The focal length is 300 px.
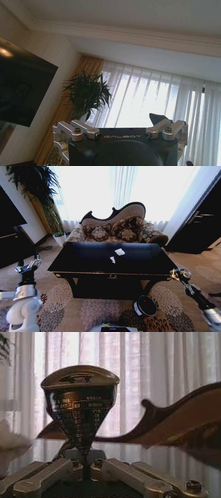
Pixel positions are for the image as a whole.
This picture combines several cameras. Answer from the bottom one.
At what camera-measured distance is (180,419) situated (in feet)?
6.27

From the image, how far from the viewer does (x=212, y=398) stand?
1852mm

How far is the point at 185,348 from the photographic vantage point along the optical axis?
2532 millimetres

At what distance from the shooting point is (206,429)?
1656 mm

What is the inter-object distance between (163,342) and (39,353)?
47.57 inches

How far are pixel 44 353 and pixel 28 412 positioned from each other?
62.4 cm

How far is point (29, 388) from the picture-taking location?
2.96 metres

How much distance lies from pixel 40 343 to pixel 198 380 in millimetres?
1521

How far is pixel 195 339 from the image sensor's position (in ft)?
8.24

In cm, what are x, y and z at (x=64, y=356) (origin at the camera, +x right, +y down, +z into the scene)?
(-44.8, -56.7, 284.6)

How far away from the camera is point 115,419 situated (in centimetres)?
270.0

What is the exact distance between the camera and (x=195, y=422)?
1846mm

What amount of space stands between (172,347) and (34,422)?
147.5cm

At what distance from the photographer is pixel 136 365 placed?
2648 millimetres

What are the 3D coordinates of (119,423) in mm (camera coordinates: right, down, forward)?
(70, 74, 2692)

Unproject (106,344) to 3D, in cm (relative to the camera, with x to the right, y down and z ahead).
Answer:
(-4.0, -64.2, 272.3)

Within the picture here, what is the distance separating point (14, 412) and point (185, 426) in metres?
1.82

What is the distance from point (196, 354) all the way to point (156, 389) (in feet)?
1.38
